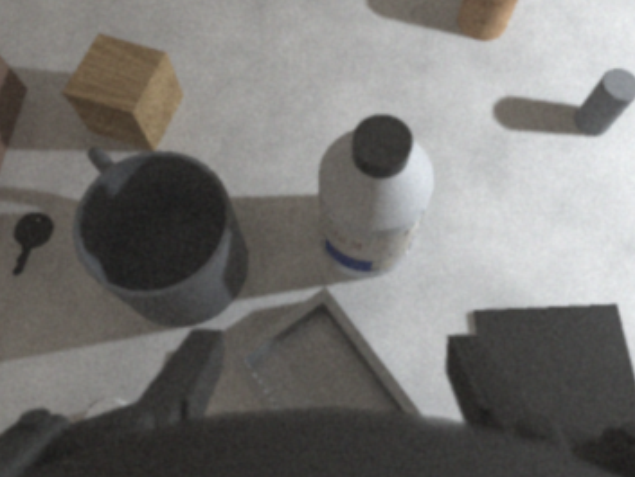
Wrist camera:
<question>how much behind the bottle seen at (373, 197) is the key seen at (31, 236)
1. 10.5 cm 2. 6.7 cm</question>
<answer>1</answer>
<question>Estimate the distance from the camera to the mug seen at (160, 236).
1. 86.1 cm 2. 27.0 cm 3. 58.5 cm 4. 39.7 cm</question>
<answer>4</answer>
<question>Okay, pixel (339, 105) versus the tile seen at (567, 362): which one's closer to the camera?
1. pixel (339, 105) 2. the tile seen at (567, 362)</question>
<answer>2</answer>
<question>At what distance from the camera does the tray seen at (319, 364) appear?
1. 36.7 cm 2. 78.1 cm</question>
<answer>1</answer>
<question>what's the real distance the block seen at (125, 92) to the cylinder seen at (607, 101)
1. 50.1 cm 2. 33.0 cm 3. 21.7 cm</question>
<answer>2</answer>
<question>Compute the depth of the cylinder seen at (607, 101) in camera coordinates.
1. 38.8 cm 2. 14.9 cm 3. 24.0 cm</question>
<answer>1</answer>
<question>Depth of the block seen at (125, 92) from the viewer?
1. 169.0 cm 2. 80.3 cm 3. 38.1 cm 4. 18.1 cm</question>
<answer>3</answer>
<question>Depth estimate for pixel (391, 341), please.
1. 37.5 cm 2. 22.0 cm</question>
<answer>1</answer>
